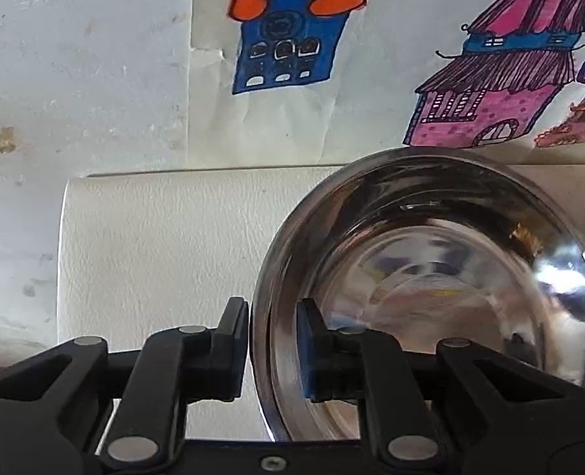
Operator: How much more distant from the viewpoint is the shiny steel bowl at pixel (434, 275) than the sticker at pixel (298, 6)?
A) 56 millimetres
B) 91 millimetres
C) 148 millimetres
Robot: A) 56 millimetres
Operator: More than 500 millimetres between the camera and the white table at pixel (154, 241)?
A) Yes
B) No
Robot: B) No
Operator: Which is farther out, the spot at pixel (552, 7) or the spot at pixel (366, 360)?
A) the spot at pixel (366, 360)
B) the spot at pixel (552, 7)
Robot: B) the spot at pixel (552, 7)
